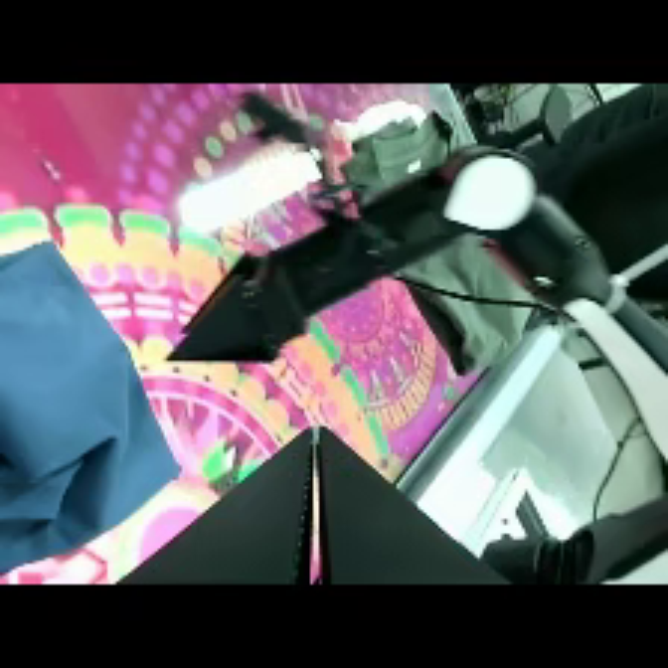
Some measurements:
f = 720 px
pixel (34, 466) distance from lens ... 49.4 centimetres
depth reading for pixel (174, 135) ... 70.5 centimetres
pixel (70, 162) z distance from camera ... 61.0 centimetres
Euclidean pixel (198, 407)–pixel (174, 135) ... 27.2 centimetres
